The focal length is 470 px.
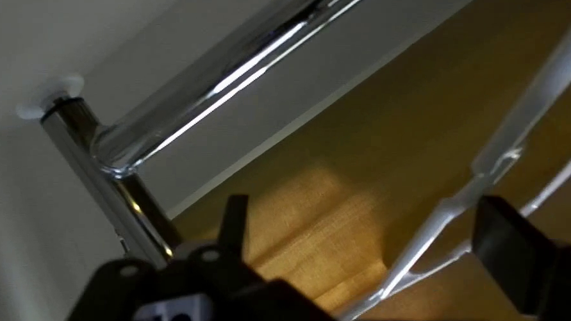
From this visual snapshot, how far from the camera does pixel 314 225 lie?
1299mm

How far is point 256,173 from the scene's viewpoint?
4.465 feet

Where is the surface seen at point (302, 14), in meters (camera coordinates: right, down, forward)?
(0.007, -0.060, 0.193)

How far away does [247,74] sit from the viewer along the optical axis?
8.01 inches

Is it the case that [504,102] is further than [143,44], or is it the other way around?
[143,44]

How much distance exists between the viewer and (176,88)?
8.24 inches

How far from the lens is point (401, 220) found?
1247 millimetres

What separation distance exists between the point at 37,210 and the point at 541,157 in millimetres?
1662

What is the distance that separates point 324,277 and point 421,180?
0.37m

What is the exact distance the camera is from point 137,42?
5.445 feet

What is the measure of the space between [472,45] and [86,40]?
48.20 inches

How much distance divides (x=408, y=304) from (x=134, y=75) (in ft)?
3.82

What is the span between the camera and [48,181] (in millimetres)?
1718

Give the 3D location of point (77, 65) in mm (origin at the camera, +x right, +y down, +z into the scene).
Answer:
(-745, -339, 1664)

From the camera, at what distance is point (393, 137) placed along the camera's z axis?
1286 millimetres

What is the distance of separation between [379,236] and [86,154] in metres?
1.11

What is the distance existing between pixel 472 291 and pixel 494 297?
0.164ft

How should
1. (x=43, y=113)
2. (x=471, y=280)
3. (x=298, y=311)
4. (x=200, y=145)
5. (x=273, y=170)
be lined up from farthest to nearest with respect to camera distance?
1. (x=200, y=145)
2. (x=273, y=170)
3. (x=471, y=280)
4. (x=43, y=113)
5. (x=298, y=311)

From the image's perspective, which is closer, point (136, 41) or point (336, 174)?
point (336, 174)

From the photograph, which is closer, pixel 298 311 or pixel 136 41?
pixel 298 311

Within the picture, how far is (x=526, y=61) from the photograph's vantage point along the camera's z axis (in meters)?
1.23

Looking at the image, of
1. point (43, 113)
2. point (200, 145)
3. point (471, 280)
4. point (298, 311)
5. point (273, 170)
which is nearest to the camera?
point (298, 311)

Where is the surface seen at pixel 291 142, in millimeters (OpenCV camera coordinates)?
(18, -51, 1353)
